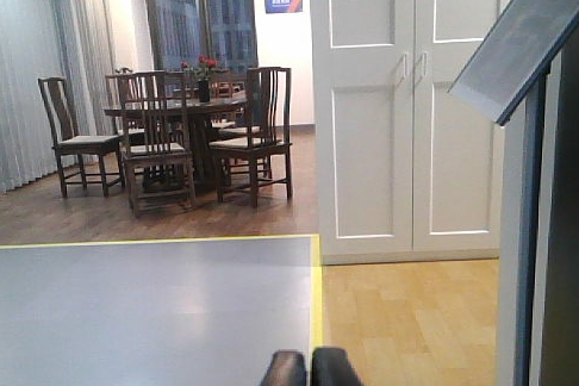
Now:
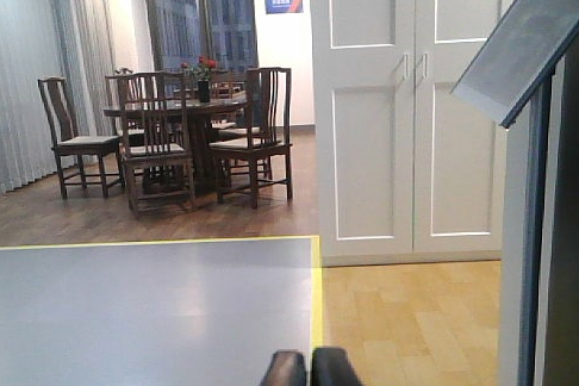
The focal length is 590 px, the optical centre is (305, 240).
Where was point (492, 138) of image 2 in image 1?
[490, 138]
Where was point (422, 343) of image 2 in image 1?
[421, 340]
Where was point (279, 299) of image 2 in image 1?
[279, 297]
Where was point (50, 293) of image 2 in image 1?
[51, 291]
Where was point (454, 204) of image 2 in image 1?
[453, 203]
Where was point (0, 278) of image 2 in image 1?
[1, 276]
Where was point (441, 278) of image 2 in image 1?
[440, 276]
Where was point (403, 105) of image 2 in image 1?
[402, 104]
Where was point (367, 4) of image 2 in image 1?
[366, 4]
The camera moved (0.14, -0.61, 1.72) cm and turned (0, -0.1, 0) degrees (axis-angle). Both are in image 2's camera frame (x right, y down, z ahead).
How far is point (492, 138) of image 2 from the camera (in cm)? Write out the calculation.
In image 1: (490, 138)
Lens distortion: small
With the camera's turn undone = (490, 138) rotated by (0, 0.1, 0) degrees = (491, 138)
Disparity in x = 491 − 492 = -1 px, too small to triangulate
Estimated depth ≈ 270.8 cm
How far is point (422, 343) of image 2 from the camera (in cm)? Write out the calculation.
In image 1: (421, 340)
Lens distortion: small
With the camera's turn undone = (421, 340) rotated by (0, 0.1, 0) degrees = (422, 340)
Disparity in y = 340 − 343 = -3 px, too small to triangulate
Estimated depth ≈ 213.0 cm
